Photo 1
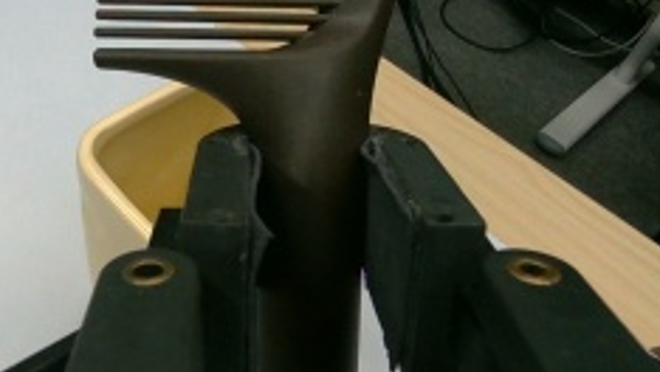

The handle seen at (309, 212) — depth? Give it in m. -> approximately 0.087 m
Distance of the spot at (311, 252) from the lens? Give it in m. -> approximately 0.088 m
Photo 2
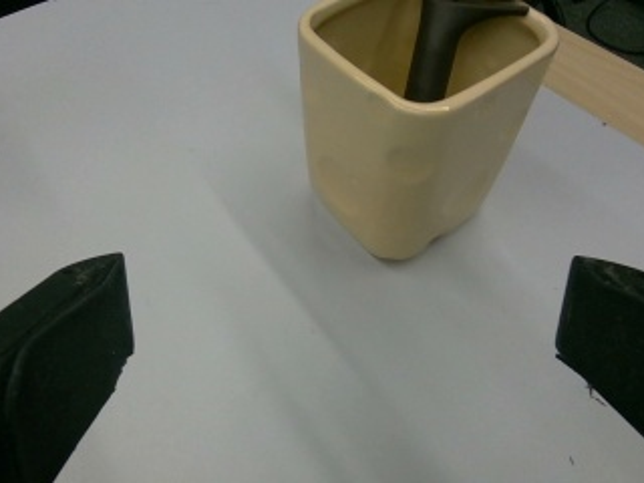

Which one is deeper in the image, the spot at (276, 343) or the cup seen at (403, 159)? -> the spot at (276, 343)
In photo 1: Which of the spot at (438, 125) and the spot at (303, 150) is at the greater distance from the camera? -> the spot at (438, 125)
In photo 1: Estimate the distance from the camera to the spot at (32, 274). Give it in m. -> approximately 0.275 m
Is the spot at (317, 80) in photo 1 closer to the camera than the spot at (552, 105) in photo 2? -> yes
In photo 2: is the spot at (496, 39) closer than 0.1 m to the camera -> no
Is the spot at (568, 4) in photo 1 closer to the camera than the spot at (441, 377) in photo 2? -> no
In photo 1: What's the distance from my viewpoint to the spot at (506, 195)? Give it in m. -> approximately 0.401 m
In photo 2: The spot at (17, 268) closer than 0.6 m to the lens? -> yes
